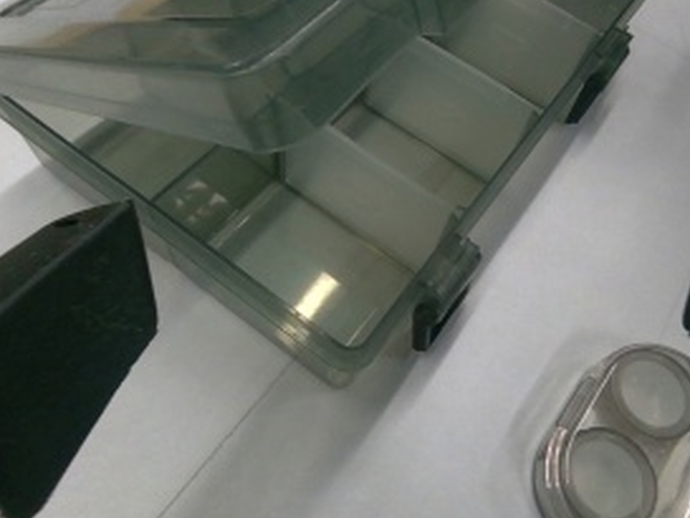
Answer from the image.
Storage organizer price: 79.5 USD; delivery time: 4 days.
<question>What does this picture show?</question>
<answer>It shows a see-through greenish plastic organizer with its lid raised on a white surface, with a small clear case at the lower right and a dark gripper part at the left.</answer>
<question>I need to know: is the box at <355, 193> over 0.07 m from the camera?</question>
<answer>yes</answer>
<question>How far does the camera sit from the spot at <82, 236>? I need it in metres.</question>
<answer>0.076 m</answer>
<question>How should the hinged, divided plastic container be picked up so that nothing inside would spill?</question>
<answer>Close and latch it, keep it level</answer>
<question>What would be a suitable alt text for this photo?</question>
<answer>An open translucent green compartment box sits on a white surface near a small clear case with two round wells.</answer>
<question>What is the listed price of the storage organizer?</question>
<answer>79.5 USD</answer>
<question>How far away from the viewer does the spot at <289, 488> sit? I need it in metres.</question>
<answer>0.147 m</answer>
